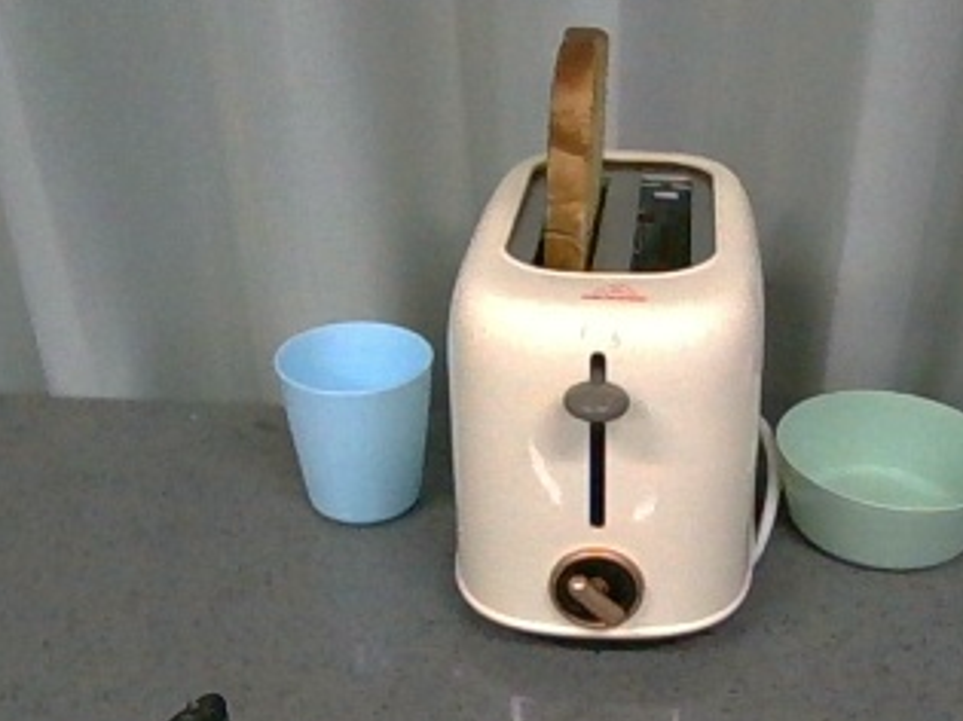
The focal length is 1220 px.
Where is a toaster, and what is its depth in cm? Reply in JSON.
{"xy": [606, 377], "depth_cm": 45.9}
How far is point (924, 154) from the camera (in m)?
0.642
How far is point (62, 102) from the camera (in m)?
0.638
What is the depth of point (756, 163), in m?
0.675
